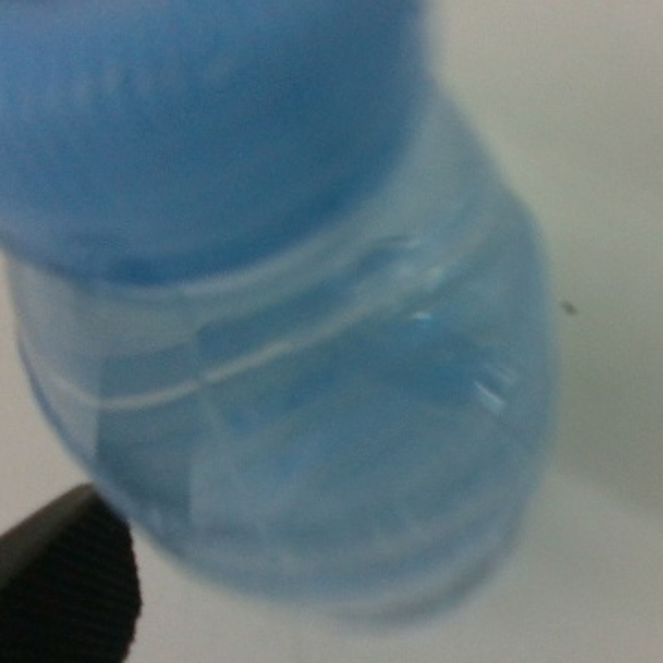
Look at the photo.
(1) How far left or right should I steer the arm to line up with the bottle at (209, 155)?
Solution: left: 6.7 cm
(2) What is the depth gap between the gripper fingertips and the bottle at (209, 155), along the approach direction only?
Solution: 13.4 cm
